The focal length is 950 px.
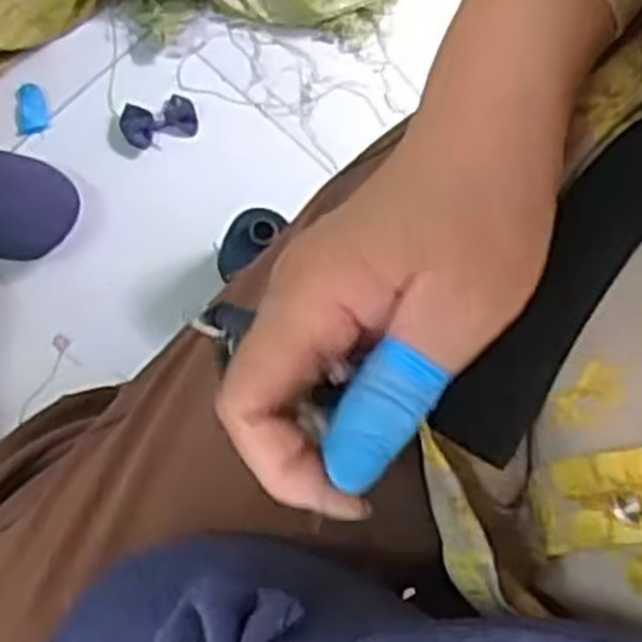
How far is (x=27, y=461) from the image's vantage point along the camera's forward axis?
0.40 metres

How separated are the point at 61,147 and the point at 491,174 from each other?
67.7cm

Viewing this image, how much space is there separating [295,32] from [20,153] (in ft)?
0.98

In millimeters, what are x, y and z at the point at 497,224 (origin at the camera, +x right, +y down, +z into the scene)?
(48, -27, 269)

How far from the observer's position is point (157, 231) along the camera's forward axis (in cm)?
86.8

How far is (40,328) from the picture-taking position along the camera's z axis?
32.52 inches

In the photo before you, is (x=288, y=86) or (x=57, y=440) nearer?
(x=57, y=440)

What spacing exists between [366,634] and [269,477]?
6.1 centimetres

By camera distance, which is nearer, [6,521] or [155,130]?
[6,521]

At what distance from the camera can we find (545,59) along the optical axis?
286mm

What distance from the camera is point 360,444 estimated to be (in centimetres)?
26.7

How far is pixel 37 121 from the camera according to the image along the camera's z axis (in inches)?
34.61

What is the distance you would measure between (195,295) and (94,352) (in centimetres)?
10.6

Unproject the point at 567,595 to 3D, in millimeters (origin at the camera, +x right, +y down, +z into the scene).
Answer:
(81, 92, 339)

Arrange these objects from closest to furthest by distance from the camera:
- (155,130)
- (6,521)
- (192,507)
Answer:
1. (192,507)
2. (6,521)
3. (155,130)

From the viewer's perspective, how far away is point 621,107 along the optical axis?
0.34 meters

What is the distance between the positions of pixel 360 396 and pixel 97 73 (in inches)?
29.16

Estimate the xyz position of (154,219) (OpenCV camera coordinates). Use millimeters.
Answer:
(-157, -95, 869)

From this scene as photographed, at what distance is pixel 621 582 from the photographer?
0.32 metres

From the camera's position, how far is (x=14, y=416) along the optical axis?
0.81m

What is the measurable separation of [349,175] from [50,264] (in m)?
0.50

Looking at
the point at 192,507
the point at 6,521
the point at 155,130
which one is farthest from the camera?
the point at 155,130
